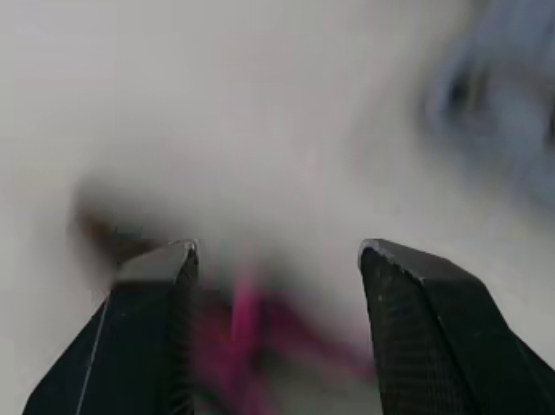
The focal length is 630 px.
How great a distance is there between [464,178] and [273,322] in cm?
8.5

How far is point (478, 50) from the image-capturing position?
0.786ft

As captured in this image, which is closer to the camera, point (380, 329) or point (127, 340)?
point (127, 340)

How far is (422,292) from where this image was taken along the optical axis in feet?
0.252

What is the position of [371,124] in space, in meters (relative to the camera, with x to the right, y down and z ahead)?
(0.032, -0.029, 0.222)

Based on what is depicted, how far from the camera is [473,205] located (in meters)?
0.211

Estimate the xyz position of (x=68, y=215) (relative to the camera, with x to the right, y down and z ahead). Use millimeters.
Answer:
(-64, 2, 188)

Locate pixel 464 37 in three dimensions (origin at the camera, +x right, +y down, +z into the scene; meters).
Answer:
(0.069, -0.064, 0.243)

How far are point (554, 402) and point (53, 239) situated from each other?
0.153 m

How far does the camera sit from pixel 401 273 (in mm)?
84

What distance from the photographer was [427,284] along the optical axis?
0.254 ft

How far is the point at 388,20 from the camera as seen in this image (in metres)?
0.248

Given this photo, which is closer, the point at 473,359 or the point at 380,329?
the point at 473,359

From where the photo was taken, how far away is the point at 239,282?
182mm

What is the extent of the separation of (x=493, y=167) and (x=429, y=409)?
0.161 meters

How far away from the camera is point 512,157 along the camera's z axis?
0.215m

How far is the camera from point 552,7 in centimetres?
25.7

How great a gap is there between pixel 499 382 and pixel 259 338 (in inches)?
4.46
